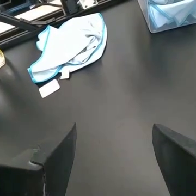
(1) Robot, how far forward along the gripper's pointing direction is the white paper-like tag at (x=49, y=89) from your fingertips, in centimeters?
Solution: 32.5 centimeters
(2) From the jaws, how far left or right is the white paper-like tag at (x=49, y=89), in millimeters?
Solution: 135 millimeters to the left
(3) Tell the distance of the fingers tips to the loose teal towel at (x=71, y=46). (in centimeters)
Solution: 39.2 centimeters
